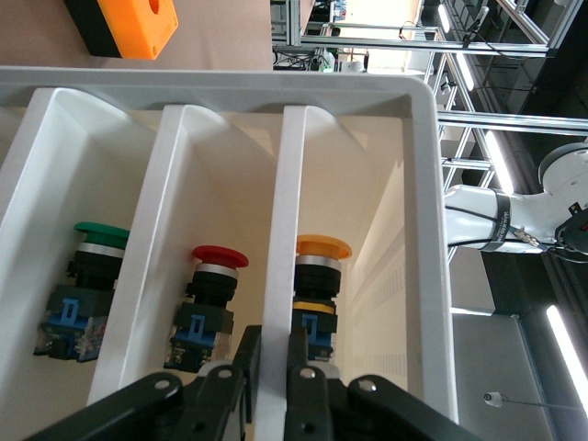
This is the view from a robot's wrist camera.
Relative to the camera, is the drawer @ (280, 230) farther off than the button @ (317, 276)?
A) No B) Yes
A
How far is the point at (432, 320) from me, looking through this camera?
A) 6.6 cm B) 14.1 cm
B
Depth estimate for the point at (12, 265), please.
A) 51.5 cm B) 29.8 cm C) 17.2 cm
C
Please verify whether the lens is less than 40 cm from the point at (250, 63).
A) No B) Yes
A
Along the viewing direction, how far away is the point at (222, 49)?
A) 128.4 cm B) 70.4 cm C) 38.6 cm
B
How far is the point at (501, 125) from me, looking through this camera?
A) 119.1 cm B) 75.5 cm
A
